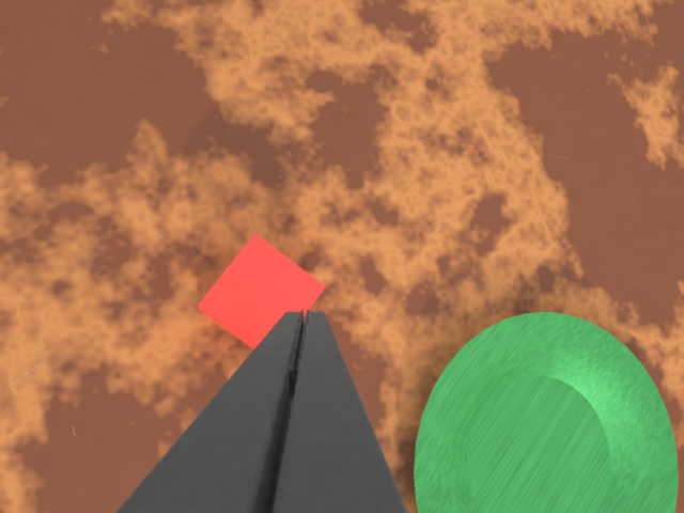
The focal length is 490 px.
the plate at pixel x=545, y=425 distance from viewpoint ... 11 in.
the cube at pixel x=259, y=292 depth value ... 9 in.
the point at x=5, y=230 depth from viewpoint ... 9 in.
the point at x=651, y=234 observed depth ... 13 in.
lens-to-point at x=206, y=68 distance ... 11 in.
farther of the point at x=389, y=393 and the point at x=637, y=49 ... The point at x=637, y=49.
